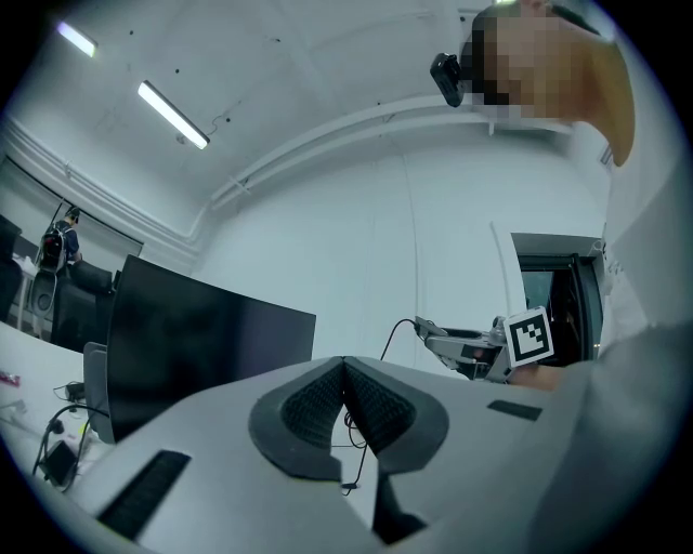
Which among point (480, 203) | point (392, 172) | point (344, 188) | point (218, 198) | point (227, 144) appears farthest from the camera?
point (218, 198)

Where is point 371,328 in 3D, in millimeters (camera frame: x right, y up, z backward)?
(161, -309, -942)

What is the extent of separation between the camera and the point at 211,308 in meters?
0.295

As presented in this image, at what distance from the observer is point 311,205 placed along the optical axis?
63.76 inches

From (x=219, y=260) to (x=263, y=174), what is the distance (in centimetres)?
147.6

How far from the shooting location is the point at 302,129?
67.10 inches

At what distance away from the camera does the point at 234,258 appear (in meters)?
1.970

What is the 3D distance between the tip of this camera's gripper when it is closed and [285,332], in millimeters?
455

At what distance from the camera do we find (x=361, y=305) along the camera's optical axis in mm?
1022

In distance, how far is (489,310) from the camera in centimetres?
69.3

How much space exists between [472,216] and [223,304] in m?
1.343

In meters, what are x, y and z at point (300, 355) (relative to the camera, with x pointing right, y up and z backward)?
(-0.164, -0.292, -0.559)

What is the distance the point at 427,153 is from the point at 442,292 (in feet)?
4.413

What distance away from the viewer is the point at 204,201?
7.557 feet

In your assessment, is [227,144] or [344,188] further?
[227,144]

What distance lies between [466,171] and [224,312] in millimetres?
1715

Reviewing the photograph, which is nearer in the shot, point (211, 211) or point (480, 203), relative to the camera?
point (480, 203)

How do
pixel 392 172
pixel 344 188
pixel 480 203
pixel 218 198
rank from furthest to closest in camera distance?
pixel 218 198 > pixel 344 188 > pixel 392 172 > pixel 480 203

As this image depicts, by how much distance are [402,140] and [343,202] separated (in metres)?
1.055

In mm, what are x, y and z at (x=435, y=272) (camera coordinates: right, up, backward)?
(537, 27, -892)

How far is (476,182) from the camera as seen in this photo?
944mm

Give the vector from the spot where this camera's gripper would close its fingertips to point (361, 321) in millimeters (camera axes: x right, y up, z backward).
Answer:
(92, -227, -876)

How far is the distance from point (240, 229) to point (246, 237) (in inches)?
13.32

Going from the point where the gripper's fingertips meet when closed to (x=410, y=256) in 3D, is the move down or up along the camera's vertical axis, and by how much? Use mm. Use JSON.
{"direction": "up", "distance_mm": 179}

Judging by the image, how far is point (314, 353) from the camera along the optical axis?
104.2 centimetres

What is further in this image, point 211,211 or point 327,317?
point 211,211

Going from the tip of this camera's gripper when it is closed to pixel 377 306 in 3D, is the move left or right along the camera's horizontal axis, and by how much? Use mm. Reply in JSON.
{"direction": "right", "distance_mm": 190}
